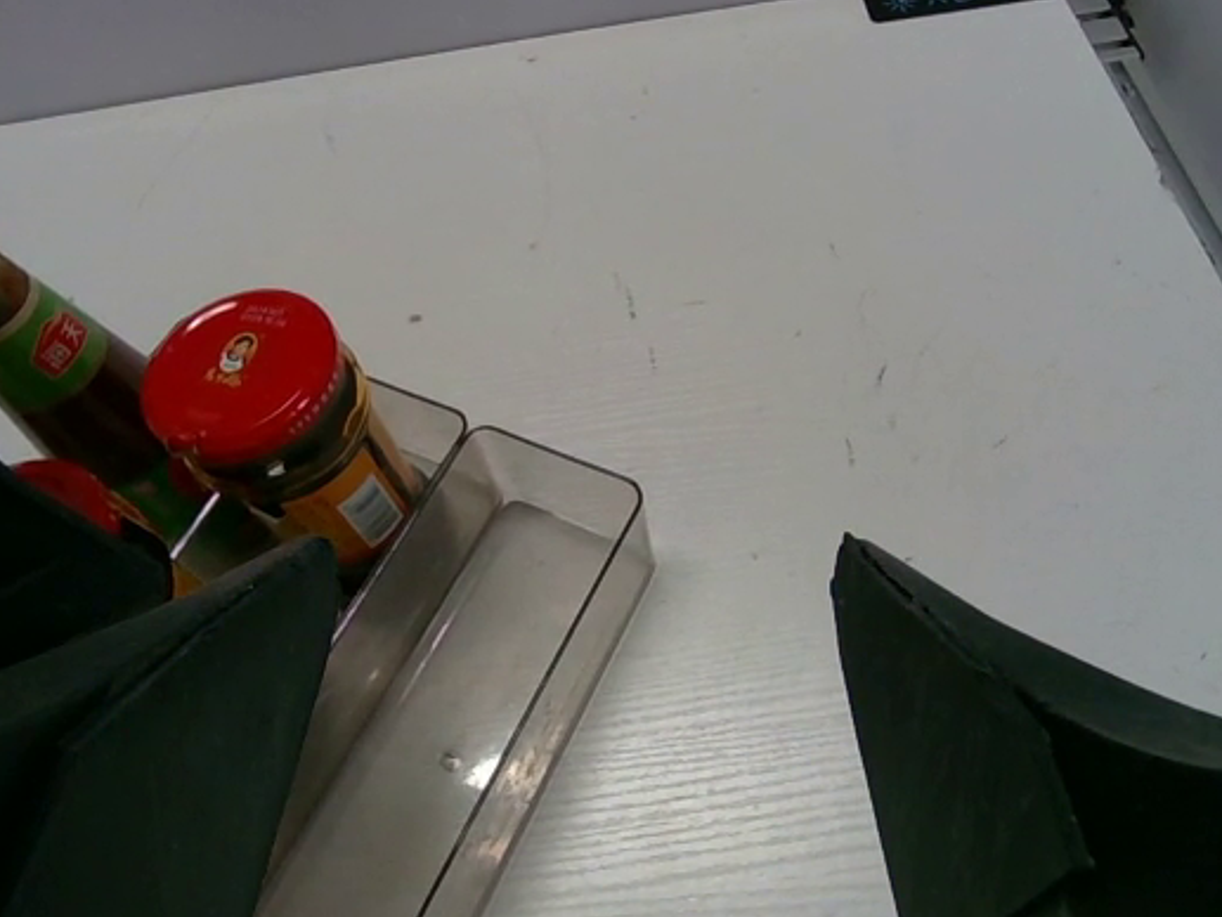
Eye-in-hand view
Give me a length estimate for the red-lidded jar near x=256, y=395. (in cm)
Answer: 10.7 cm
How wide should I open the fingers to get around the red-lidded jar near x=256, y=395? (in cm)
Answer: 5.9 cm
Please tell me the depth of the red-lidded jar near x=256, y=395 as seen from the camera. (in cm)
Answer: 28.7 cm
